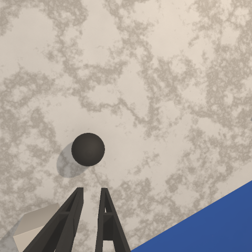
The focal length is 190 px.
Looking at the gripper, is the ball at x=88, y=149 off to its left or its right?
left
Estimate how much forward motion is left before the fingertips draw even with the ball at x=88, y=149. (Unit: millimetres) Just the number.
121
